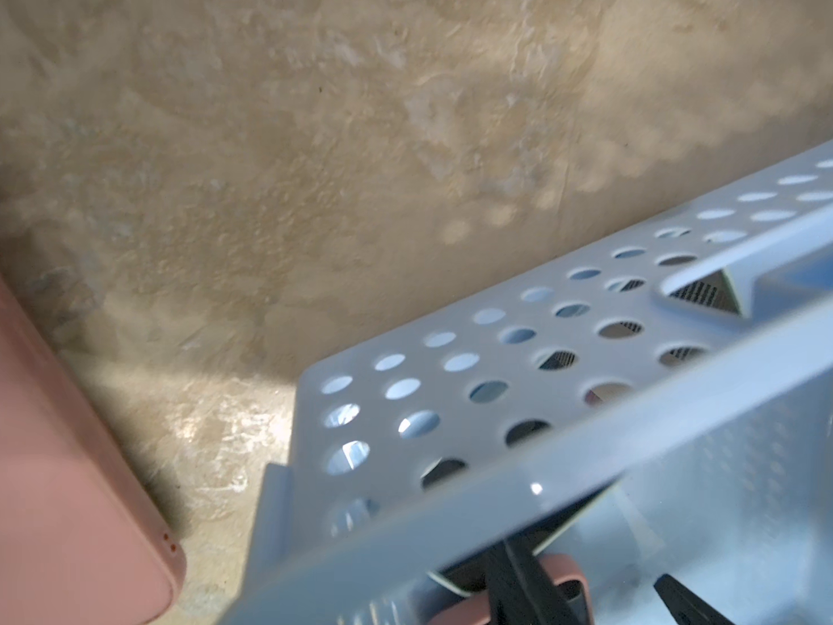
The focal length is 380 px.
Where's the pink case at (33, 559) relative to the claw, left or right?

Hmm, left.

